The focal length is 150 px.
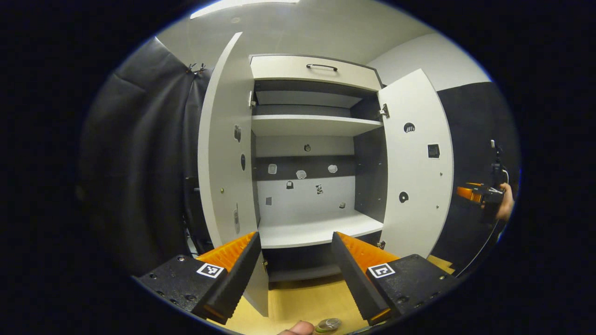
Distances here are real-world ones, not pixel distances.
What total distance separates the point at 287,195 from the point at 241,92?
52.2 cm

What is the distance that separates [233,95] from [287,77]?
288 millimetres

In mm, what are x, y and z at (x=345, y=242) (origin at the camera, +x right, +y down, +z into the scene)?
(45, 76, 118)

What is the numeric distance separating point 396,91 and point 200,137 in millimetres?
538

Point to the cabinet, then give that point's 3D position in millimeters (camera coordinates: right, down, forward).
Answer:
(307, 186), at (47, 86, 680)

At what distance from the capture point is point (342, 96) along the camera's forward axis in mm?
548

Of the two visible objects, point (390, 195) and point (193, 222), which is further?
point (193, 222)

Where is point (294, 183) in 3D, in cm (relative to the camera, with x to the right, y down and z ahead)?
(-1.3, 6.8, 67.2)

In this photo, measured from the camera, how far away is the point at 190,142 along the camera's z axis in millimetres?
611

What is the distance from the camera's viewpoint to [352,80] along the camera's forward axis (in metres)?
0.42

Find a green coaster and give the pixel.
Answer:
[320, 330]

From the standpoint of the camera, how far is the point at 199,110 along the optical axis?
62.2cm

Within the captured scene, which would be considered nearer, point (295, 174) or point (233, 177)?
point (233, 177)

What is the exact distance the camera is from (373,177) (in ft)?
1.84

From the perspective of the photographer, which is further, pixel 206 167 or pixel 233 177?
pixel 233 177

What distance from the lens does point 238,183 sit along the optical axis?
25.4 cm

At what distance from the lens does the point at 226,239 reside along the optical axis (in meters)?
0.15

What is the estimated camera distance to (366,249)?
9.8 centimetres

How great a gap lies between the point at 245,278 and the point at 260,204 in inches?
23.41
